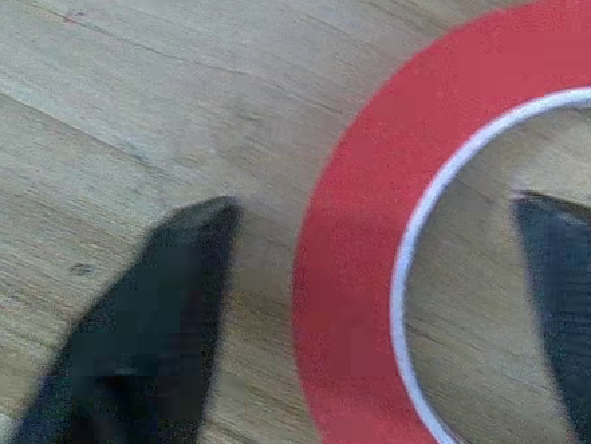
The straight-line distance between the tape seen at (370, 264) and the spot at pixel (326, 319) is 13 mm.
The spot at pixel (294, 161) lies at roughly 106 mm from the camera.
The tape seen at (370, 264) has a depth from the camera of 96 mm.
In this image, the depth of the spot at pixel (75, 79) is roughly 106 mm.
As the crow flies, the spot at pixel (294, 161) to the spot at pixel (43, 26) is 57 mm.
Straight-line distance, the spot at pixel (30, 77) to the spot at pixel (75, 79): 9 mm.
